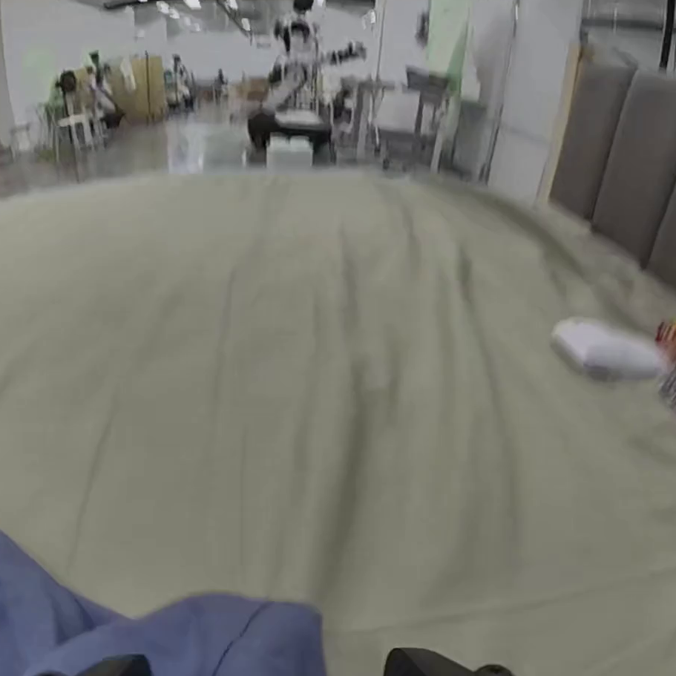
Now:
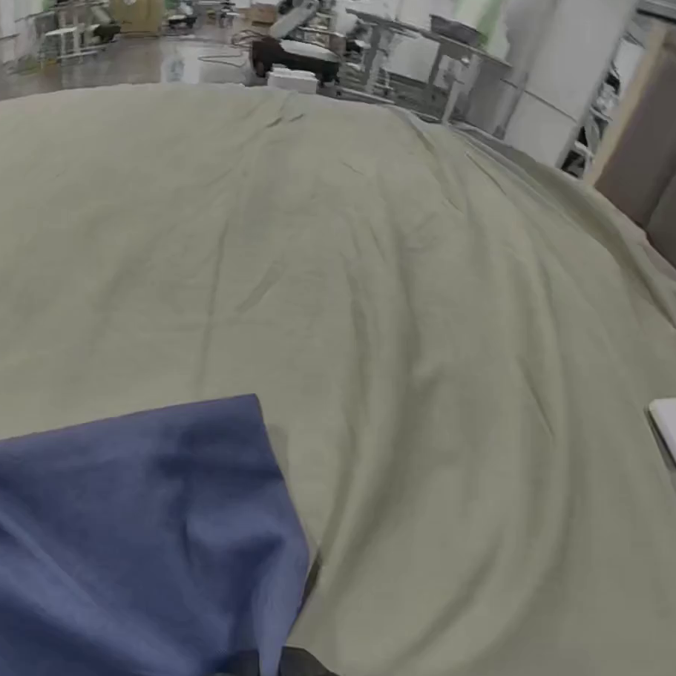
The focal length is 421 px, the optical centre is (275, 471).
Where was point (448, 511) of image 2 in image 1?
[376, 384]
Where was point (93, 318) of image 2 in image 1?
[164, 317]
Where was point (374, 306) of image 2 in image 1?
[332, 296]
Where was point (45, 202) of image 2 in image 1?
[116, 260]
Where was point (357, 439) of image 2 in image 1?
[319, 356]
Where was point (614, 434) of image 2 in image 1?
[516, 347]
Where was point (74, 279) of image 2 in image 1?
[148, 300]
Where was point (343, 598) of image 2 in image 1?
[312, 420]
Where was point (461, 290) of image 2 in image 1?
[395, 281]
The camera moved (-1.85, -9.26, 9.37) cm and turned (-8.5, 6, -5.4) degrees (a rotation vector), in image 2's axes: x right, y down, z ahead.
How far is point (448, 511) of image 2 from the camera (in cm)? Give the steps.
Same point in image 1: (376, 384)
Lens distortion: too large to triangulate
Depth by eye ≈ 13.4 cm
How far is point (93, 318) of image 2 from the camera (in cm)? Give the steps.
Same point in image 1: (164, 317)
Lens distortion: too large to triangulate
Depth by eye ≈ 15.5 cm
